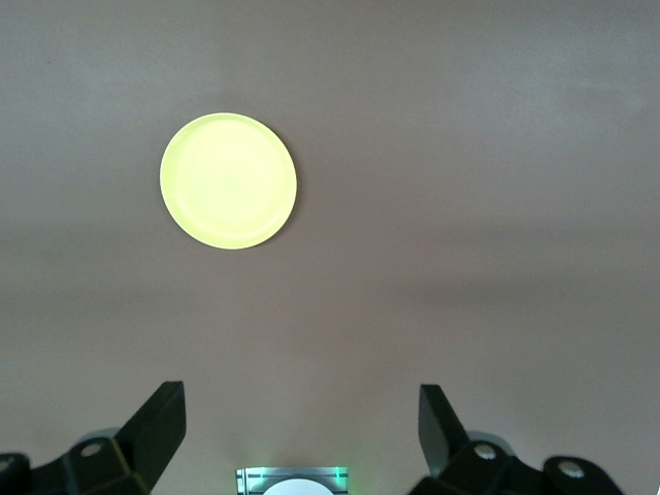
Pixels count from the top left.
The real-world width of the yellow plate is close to 18.6 cm.
